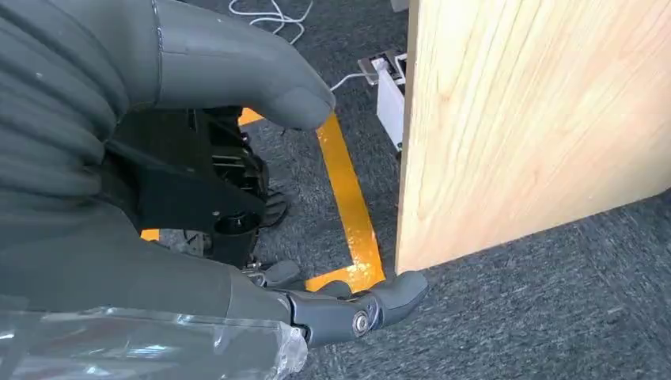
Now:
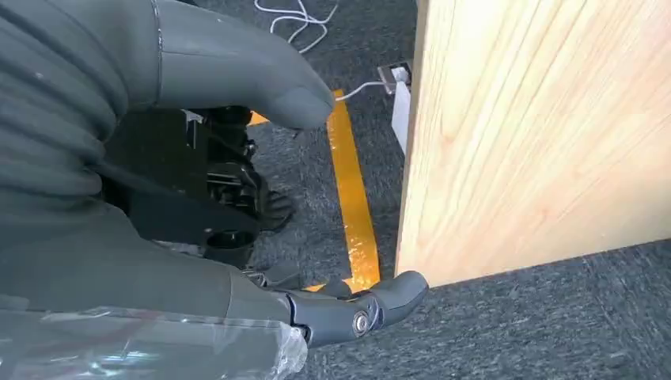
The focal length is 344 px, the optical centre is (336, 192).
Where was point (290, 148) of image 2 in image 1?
[279, 145]
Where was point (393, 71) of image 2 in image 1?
[373, 63]
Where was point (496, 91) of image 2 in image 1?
[487, 43]
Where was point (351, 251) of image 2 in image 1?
[350, 239]
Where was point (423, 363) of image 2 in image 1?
[431, 340]
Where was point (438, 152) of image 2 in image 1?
[435, 112]
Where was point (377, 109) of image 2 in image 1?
[361, 100]
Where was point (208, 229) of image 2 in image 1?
[216, 213]
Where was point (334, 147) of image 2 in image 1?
[323, 140]
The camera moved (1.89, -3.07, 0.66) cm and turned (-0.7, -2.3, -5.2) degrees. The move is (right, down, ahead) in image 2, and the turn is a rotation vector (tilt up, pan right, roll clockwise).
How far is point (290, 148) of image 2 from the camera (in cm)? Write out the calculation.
In image 1: (279, 145)
Lens distortion: small
With the camera's turn undone = (279, 145) rotated by (0.7, 2.3, 5.2) degrees = (298, 137)
Parallax in y = 137 - 148 = -11 px
Pixels from centre = 137 - 192 = -55 px
Depth = (focal length * move down - pixels from centre * move ahead) / parallax = (344 * (-3.07) - (-55) * 0.66) / (-11) = (-1056.08 - (-36.3)) / (-11) = -1019.78 / (-11) = 92.7 cm
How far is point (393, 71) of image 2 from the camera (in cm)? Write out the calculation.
In image 1: (373, 63)
Lens distortion: small
With the camera's turn undone = (373, 63) rotated by (0.7, 2.3, 5.2) degrees = (399, 62)
Parallax in y = 62 - 71 = -9 px, too small to triangulate
Estimated depth ~ 100.3 cm
